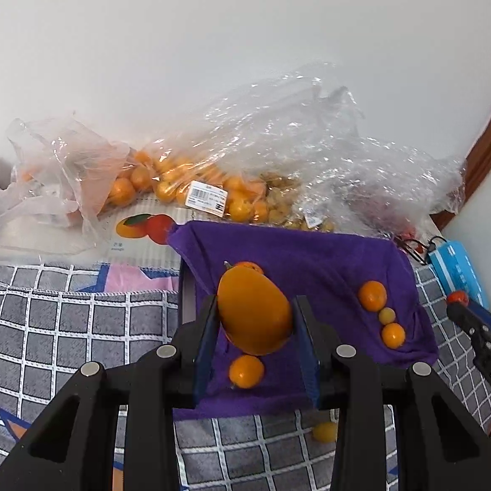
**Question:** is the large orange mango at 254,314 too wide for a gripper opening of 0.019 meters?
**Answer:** Yes

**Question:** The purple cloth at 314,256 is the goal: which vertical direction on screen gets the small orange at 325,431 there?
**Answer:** Up

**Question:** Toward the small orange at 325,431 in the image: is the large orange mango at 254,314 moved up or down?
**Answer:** Down

